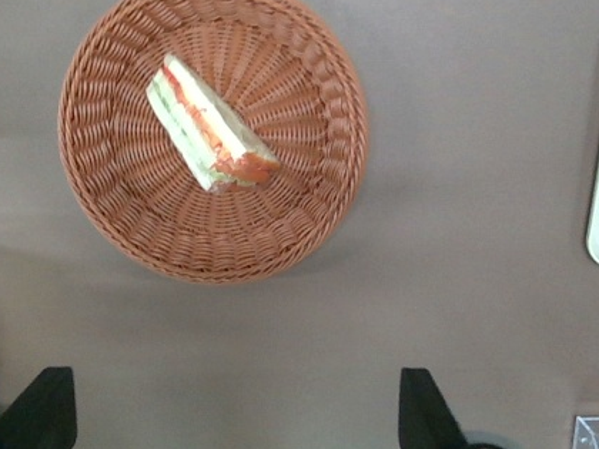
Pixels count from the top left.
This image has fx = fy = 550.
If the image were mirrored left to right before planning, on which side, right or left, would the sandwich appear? right
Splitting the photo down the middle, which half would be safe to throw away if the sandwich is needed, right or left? right
